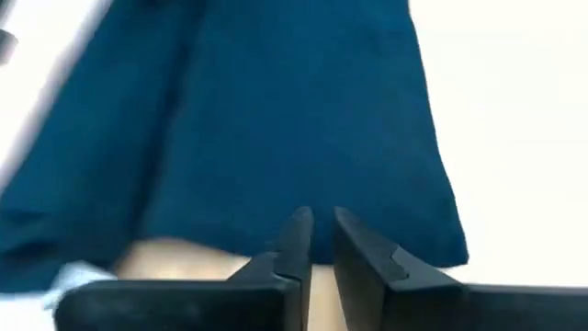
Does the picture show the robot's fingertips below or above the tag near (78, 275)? The robot's fingertips appear above the tag near (78, 275) in the picture.
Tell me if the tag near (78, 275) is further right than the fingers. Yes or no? no
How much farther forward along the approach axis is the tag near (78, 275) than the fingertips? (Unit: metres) Close to 0.007 m.
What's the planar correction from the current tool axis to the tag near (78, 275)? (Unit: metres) Shift 0.105 m left and 0.034 m down.
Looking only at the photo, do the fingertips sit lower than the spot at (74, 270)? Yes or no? No.
